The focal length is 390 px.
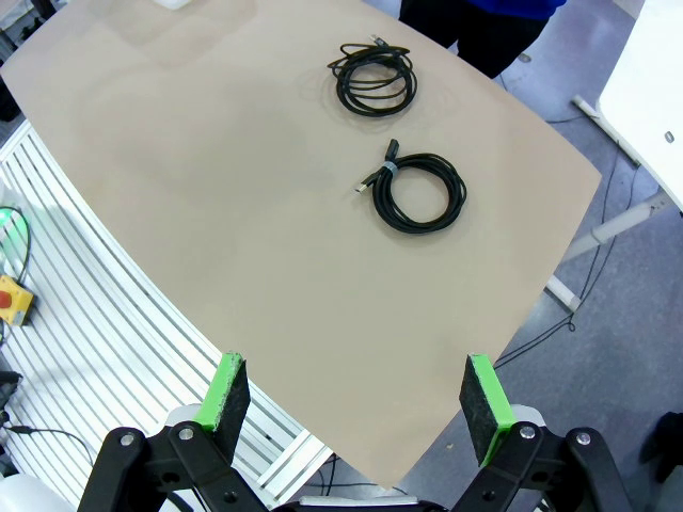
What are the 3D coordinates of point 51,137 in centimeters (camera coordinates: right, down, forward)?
(-52.3, -23.2, 53.0)

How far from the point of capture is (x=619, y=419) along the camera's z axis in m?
1.321

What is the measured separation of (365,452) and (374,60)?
57.2 centimetres

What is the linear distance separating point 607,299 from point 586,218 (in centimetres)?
38.9

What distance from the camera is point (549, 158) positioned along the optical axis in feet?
1.788

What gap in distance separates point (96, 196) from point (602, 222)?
6.329 ft

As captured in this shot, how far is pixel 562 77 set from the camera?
1.716 m

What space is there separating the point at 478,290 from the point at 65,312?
2.374 ft

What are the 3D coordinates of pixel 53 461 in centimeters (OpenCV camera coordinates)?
(-56.5, 38.6, 53.4)

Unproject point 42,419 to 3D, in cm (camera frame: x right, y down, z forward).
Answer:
(-59.2, 30.6, 55.3)

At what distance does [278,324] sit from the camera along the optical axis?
0.472m

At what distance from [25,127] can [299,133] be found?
0.790 metres

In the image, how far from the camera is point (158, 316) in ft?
2.011

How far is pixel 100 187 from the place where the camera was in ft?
1.666

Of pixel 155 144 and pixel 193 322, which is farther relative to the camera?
pixel 155 144

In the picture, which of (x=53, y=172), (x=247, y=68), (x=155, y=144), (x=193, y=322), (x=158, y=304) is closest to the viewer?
(x=193, y=322)

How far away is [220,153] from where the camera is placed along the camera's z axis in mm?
525

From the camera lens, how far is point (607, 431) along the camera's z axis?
131.0cm

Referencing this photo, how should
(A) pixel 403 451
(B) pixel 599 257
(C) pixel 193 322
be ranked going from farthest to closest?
(B) pixel 599 257 → (C) pixel 193 322 → (A) pixel 403 451

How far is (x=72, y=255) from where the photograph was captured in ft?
2.072

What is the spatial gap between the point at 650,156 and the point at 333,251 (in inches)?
26.38

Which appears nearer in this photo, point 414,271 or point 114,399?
point 414,271

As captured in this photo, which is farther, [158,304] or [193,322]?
[158,304]
